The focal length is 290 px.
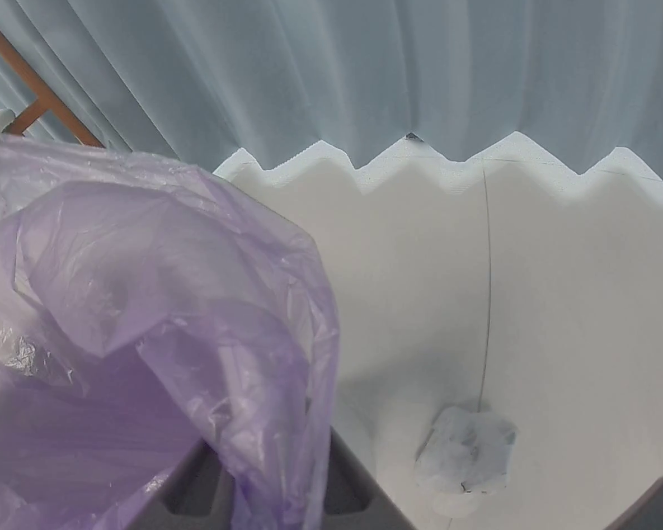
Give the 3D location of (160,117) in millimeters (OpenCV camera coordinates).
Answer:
(-337, -305, 478)

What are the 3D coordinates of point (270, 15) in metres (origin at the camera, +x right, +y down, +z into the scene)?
(-0.080, -0.406, 0.372)

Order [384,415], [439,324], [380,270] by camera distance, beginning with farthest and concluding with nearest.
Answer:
[380,270], [439,324], [384,415]

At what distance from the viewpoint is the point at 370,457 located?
294 millimetres

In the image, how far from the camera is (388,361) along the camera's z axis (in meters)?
0.350

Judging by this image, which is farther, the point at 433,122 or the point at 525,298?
the point at 433,122

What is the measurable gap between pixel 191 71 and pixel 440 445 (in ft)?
2.353

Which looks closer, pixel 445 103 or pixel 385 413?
pixel 385 413

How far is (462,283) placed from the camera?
383mm

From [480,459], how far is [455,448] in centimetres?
3.5

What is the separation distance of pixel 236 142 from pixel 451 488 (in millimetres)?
718

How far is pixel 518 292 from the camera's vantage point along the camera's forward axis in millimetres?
358

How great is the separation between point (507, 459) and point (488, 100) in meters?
0.441

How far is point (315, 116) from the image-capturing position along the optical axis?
53.6cm

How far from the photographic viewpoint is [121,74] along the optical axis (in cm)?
38.3

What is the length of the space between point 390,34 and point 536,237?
1.170 feet

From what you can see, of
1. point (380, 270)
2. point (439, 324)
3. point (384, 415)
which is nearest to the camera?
point (384, 415)

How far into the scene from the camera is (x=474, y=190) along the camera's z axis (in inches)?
18.10

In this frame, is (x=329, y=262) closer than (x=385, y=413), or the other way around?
(x=385, y=413)

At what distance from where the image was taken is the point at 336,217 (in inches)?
19.39

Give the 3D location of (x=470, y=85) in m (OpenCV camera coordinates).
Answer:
(0.200, -0.239, 0.348)

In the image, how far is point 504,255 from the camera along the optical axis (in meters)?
0.389

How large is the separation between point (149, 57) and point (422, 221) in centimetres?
57.6
